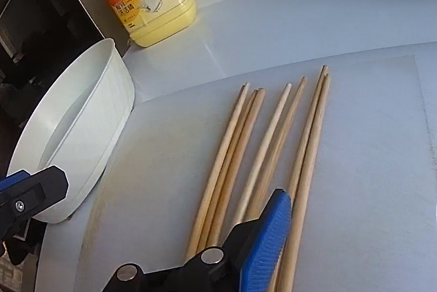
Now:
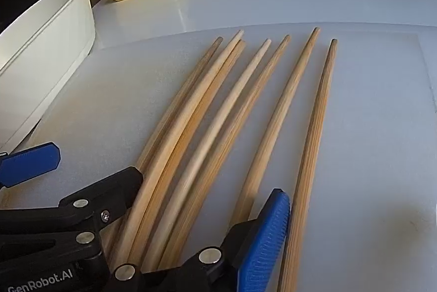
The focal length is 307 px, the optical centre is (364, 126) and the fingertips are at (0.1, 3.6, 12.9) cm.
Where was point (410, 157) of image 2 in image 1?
[405, 178]
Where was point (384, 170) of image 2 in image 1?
[383, 192]
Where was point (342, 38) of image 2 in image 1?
[345, 70]
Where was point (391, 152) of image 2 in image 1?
[389, 175]
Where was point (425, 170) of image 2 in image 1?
[416, 188]
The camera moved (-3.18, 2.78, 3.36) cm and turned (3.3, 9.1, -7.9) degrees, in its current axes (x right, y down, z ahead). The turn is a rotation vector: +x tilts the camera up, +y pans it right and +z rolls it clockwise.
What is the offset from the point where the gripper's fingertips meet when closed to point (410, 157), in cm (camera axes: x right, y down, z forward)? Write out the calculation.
Match in image 1: (405, 178)
Lens distortion: small
Corrected for the turn = (405, 178) rotated by (-3.3, -9.1, 7.9) degrees = (348, 198)
Shift in x = 348 - 410 = -62 px
Pixels from centre = 348 - 364 = -16 px
Depth = (focal length * move right - pixels from centre * move ahead) / shift = (307 * (-3.18) - (-16) * 3.36) / (-62) = (-976.26 - (-53.76)) / (-62) = -922.5 / (-62) = 14.9 cm
Right of the camera = (x - centre x) * depth / focal length = (410 - 364) * 14.9 / 307 = 2.2 cm
Down from the camera = (y - centre y) * depth / focal length = (157 - 126) * 14.9 / 307 = 1.5 cm
Offset = (right, down, depth) - fingertips = (2.2, 1.5, 14.9) - (0.1, 3.6, 12.9) = (2.1, -2.1, 2.0) cm
Between the fingers? no
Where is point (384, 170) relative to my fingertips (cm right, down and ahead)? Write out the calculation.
Match in image 1: (383, 192)
Lens distortion: small
Corrected for the turn = (383, 192) rotated by (-3.3, -9.1, 7.9) degrees = (323, 210)
Shift in x = 323 - 384 = -61 px
Pixels from centre = 323 - 364 = -41 px
Depth = (focal length * move right - pixels from centre * move ahead) / shift = (307 * (-3.18) - (-41) * 3.36) / (-61) = (-976.26 - (-137.76)) / (-61) = -838.5 / (-61) = 13.7 cm
Right of the camera = (x - centre x) * depth / focal length = (384 - 364) * 13.7 / 307 = 0.9 cm
Down from the camera = (y - centre y) * depth / focal length = (170 - 126) * 13.7 / 307 = 2.0 cm
Offset = (right, down, depth) - fingertips = (0.9, 2.0, 13.7) - (0.1, 3.6, 12.9) = (0.8, -1.6, 0.8) cm
Between the fingers? maybe
